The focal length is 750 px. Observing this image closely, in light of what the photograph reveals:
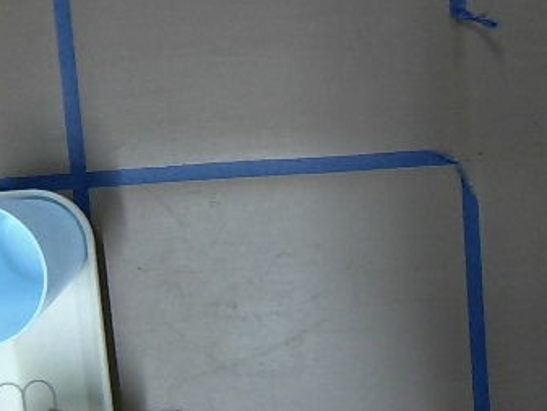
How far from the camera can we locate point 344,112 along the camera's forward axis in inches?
17.96

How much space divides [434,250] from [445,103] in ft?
0.301

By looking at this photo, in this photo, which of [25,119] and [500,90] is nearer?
[500,90]

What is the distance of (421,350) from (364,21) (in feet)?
0.678

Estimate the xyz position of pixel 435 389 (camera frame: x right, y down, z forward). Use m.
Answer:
(0.102, 0.116, 0.474)

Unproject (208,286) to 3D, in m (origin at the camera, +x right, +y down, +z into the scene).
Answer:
(-0.040, 0.050, 0.483)

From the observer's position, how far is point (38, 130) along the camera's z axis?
0.482 m

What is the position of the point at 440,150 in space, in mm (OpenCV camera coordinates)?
(102, -34, 452)

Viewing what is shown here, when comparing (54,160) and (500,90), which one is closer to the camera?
(500,90)

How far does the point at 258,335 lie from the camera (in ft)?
1.586

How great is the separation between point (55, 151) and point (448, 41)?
251 millimetres

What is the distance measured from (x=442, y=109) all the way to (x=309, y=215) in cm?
10.5

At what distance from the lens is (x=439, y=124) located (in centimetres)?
45.0

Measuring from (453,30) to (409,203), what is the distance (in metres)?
0.109

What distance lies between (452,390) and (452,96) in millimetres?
185

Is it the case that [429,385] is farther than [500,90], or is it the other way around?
[429,385]

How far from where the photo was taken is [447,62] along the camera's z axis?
44.4 cm

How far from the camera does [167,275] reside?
48.5 cm

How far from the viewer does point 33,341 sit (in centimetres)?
50.2

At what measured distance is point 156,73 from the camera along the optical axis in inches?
18.40

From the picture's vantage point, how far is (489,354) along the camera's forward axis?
46.7 cm
